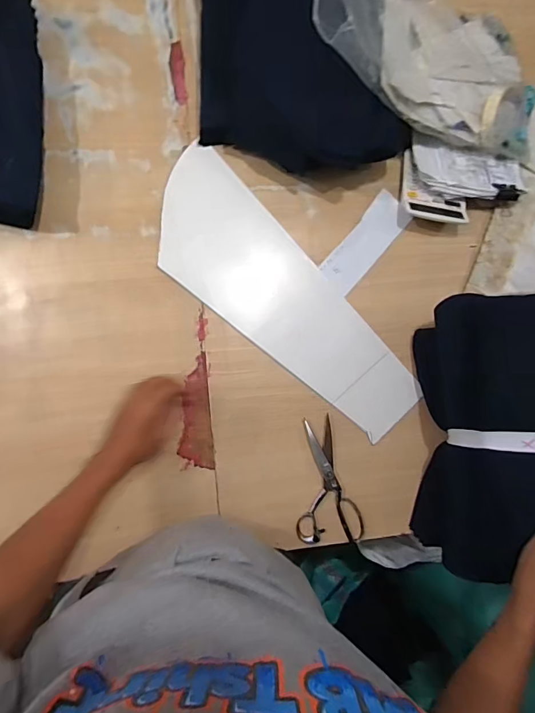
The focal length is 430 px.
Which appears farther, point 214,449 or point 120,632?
point 214,449

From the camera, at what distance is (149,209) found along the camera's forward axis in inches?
27.88

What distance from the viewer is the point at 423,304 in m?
0.733

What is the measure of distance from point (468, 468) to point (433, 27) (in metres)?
0.703

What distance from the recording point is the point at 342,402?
28.77 inches

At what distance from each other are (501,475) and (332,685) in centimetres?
38.9

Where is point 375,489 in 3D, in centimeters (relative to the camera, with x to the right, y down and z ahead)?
(18.5, 22.7, 72.9)

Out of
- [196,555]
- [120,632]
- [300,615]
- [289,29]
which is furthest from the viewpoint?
[289,29]

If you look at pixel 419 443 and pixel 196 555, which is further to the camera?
pixel 419 443

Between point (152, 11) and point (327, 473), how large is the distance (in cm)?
84.1

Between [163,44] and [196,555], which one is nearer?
[196,555]

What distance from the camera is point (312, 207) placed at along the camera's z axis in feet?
2.464

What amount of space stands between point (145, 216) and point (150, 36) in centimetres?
31.4

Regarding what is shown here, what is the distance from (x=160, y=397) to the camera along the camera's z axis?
618 millimetres

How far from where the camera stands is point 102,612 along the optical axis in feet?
1.299

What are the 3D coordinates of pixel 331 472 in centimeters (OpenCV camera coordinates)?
(10.6, 19.1, 70.3)

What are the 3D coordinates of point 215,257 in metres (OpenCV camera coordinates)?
(-0.086, -0.163, 0.702)

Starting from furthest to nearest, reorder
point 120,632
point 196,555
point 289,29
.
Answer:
point 289,29
point 196,555
point 120,632

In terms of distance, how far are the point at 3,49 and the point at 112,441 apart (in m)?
0.638

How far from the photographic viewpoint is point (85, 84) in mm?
703

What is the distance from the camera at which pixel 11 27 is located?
661 millimetres

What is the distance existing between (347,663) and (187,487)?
40.3 centimetres

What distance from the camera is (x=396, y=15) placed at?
668 mm
